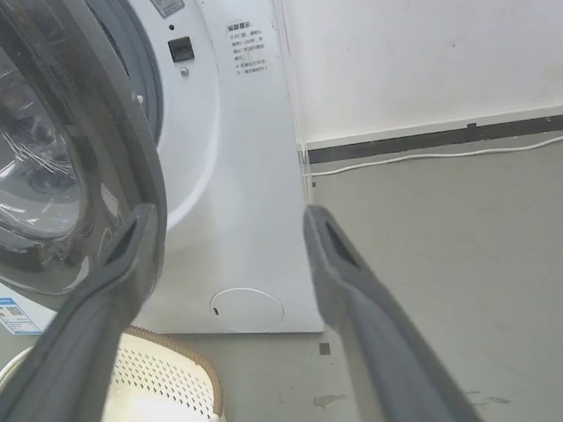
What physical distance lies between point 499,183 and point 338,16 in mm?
497

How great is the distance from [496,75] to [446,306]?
1.832ft

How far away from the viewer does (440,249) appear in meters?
0.740

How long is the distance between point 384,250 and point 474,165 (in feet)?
1.126

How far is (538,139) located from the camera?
94.6cm

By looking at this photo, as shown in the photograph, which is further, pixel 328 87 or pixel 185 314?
pixel 328 87

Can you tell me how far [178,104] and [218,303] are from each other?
12.40 inches

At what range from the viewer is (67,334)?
0.208 feet

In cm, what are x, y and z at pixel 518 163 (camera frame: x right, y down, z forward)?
(52.3, -10.8, 90.0)

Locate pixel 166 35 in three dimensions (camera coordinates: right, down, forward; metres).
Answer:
(-0.112, -0.171, 0.338)

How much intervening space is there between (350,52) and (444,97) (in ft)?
0.815

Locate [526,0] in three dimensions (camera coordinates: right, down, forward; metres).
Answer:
(0.493, -0.427, 0.790)

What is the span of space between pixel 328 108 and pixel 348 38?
166 mm

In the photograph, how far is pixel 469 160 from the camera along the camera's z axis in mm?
937

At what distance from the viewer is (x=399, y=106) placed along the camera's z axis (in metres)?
0.931

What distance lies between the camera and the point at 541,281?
2.153ft

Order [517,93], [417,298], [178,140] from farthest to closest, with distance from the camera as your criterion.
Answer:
[517,93] → [417,298] → [178,140]

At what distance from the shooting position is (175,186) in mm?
445

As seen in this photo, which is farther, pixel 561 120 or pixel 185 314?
pixel 561 120

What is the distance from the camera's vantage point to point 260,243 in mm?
481

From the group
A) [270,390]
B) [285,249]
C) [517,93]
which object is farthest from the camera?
[517,93]

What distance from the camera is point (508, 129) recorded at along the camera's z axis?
0.953 m

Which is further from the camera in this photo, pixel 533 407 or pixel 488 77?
pixel 488 77
